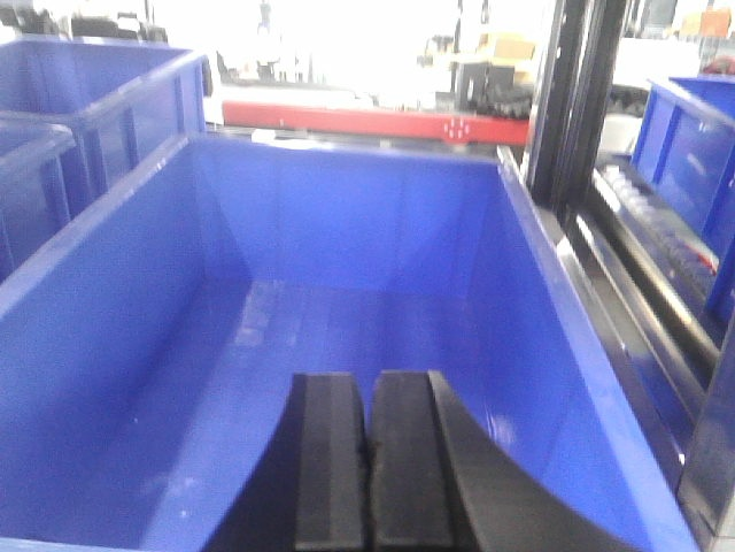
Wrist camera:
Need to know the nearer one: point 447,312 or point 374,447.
point 374,447
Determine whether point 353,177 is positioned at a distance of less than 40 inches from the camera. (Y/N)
Y
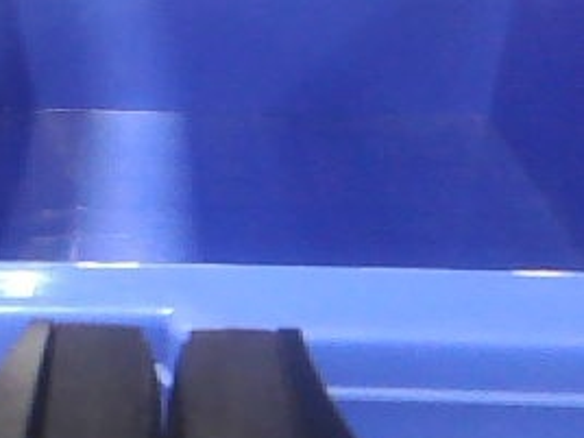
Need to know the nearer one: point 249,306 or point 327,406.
point 327,406
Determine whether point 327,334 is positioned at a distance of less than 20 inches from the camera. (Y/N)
Y
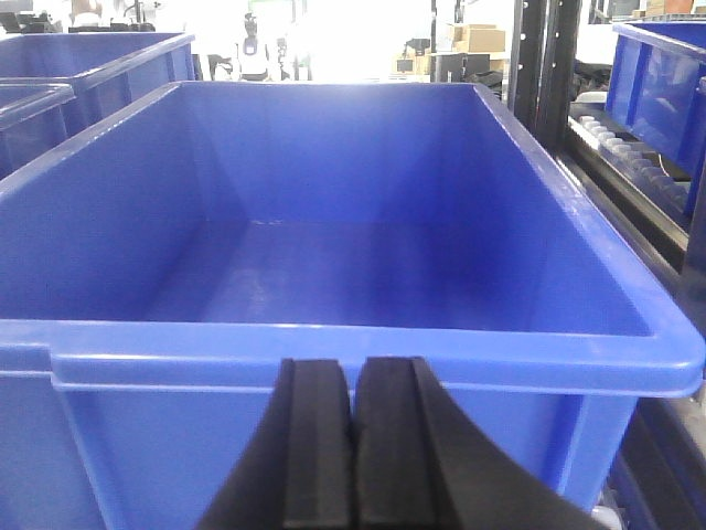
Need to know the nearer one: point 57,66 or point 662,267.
point 662,267
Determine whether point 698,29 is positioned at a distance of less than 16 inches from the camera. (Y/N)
N
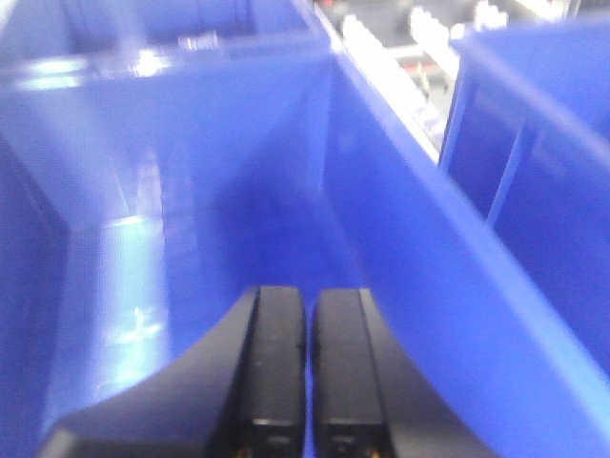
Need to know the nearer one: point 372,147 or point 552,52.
point 372,147
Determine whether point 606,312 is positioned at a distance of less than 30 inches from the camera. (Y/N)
Y
